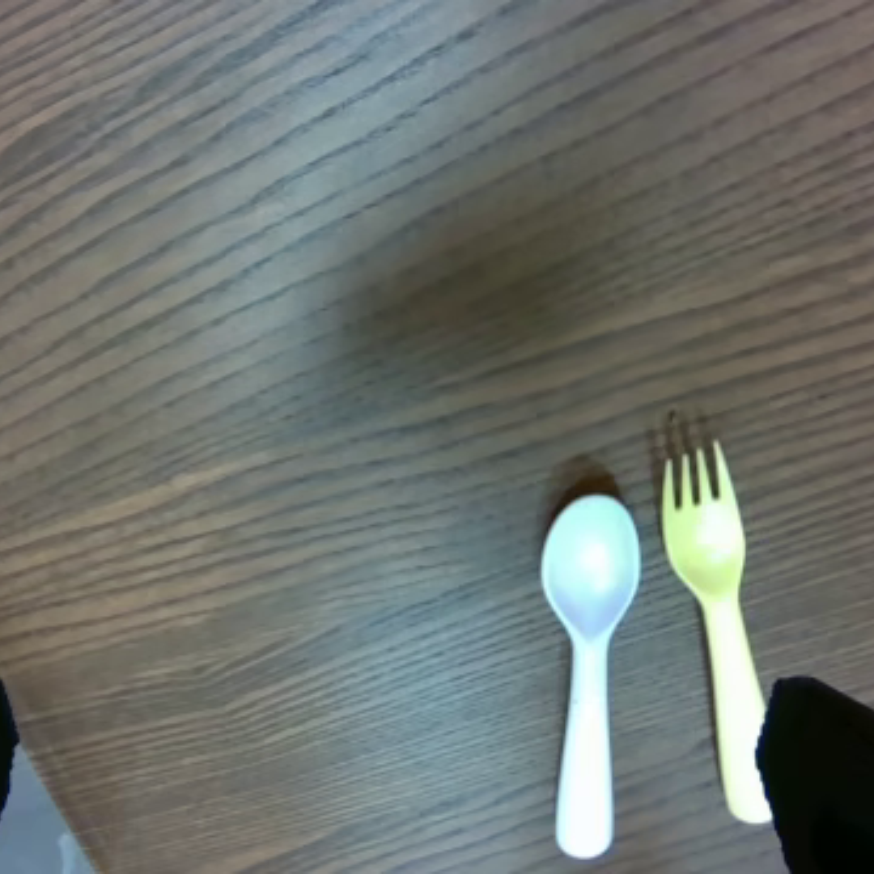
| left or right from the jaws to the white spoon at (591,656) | right |
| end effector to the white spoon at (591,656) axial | 146 millimetres |
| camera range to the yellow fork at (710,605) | 267 millimetres |
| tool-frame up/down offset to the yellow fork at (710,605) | down by 93 millimetres |
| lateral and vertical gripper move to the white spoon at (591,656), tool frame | right by 75 millimetres, then down by 114 millimetres |
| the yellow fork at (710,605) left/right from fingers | right by 113 millimetres |
